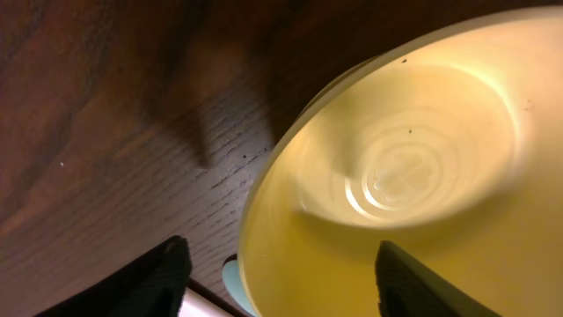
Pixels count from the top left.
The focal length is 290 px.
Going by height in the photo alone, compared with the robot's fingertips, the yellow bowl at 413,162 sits higher.
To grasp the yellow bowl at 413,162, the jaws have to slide right.
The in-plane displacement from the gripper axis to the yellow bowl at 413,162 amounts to 5.3 cm to the right and 2.3 cm up.
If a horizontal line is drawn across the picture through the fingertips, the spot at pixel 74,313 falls below it.
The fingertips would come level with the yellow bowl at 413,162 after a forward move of 2.9 cm.
